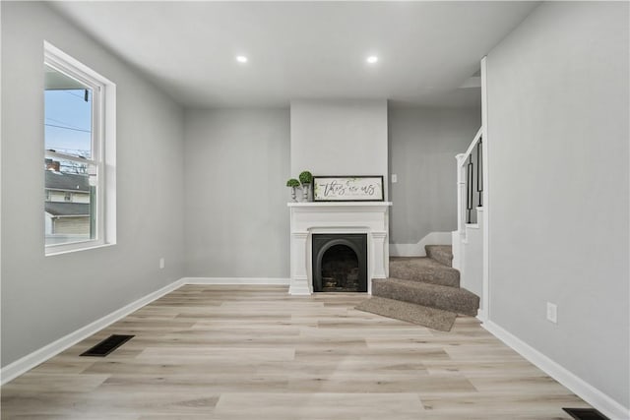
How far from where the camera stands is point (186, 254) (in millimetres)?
4574

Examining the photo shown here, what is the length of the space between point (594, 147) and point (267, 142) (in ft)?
12.0

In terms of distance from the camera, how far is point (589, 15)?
1778 millimetres

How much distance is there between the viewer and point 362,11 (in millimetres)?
2279

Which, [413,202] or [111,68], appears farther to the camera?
[413,202]

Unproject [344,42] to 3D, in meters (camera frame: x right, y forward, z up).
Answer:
(0.25, 2.70, 1.44)

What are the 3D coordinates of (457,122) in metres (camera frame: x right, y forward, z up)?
(2.08, 4.57, 1.28)

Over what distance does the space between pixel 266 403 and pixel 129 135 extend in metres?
2.87

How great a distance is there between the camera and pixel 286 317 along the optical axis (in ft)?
10.2

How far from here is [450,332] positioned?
2684 mm

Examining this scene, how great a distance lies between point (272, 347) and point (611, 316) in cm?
210

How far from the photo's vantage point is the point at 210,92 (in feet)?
12.8

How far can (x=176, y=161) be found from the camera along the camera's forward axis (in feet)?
14.2

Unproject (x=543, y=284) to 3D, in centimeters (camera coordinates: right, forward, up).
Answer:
(156, 214, -51)

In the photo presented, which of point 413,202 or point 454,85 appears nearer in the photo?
point 454,85

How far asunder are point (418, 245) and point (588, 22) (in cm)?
324

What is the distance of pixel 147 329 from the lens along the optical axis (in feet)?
9.14

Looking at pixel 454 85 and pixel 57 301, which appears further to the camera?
pixel 454 85

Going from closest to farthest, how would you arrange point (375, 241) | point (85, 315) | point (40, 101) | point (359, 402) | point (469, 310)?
point (359, 402), point (40, 101), point (85, 315), point (469, 310), point (375, 241)

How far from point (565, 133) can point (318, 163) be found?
267 centimetres

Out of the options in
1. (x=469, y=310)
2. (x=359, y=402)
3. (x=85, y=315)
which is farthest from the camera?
(x=469, y=310)

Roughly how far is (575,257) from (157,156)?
405 centimetres

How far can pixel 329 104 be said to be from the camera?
13.5 ft
